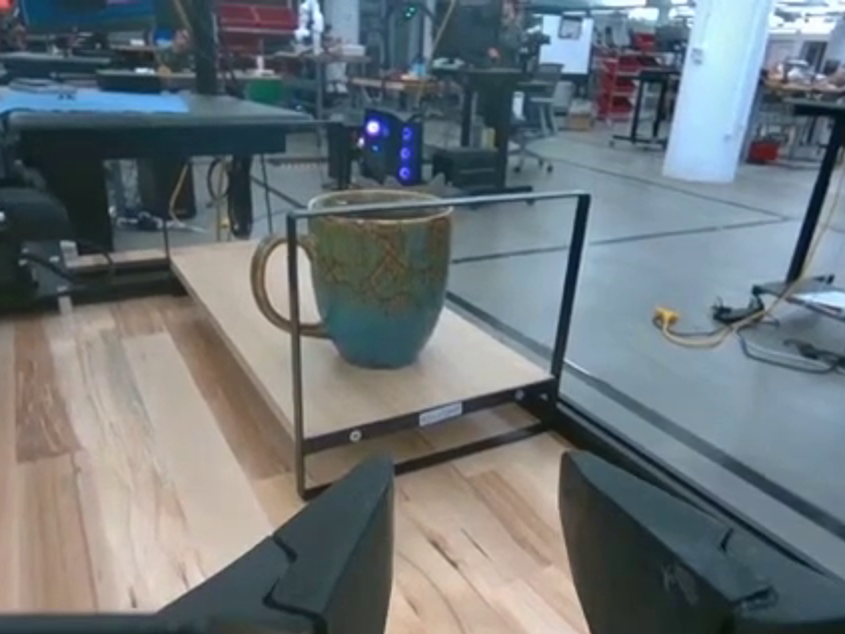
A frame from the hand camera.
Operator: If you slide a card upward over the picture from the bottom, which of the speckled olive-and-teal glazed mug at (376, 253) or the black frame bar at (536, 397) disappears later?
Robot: the speckled olive-and-teal glazed mug
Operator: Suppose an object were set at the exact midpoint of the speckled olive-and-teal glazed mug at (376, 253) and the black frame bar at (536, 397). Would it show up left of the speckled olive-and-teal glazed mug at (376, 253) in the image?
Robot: no
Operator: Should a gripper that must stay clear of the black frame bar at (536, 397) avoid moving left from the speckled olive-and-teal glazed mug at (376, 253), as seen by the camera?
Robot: no
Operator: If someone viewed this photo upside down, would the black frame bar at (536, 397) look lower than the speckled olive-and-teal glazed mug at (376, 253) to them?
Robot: no
